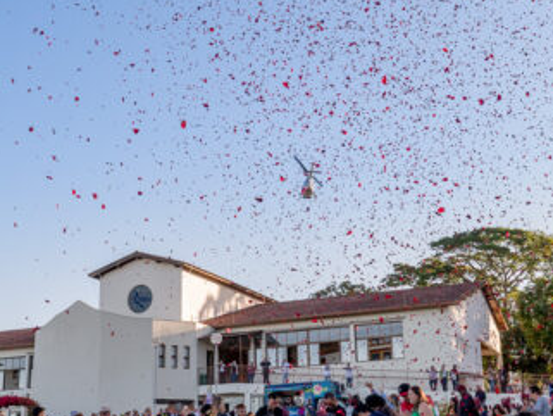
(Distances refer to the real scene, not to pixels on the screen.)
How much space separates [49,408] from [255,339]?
437 inches

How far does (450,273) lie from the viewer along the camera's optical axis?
51.0 metres

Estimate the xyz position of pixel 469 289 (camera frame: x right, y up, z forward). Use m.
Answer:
(9.86, -4.12, 39.63)

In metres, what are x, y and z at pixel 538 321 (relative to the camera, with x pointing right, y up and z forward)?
(15.25, -6.60, 45.17)

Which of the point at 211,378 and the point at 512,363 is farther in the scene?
the point at 512,363

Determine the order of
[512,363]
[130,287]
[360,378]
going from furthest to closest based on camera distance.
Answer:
[512,363] > [130,287] > [360,378]

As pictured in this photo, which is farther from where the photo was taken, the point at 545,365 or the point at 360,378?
the point at 545,365

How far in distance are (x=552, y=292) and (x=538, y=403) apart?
99.7 feet

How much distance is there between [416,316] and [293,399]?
942 cm

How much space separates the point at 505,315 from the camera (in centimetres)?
5020

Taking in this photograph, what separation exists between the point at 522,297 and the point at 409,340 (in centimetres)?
1240

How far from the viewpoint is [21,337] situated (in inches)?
1828

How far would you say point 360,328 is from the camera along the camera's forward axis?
129 feet

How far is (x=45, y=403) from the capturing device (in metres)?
40.1

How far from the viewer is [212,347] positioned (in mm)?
44012

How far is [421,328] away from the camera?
37.7 metres

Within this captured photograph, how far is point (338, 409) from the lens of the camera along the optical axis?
19004mm

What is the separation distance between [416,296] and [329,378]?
6425 mm

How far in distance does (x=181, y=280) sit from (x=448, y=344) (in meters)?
15.6

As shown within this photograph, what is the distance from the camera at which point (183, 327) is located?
4204 centimetres

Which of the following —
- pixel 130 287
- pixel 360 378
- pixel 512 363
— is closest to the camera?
pixel 360 378

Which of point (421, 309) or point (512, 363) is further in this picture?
point (512, 363)

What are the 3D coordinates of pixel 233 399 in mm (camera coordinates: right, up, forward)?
(-2075, -9337, 38598)
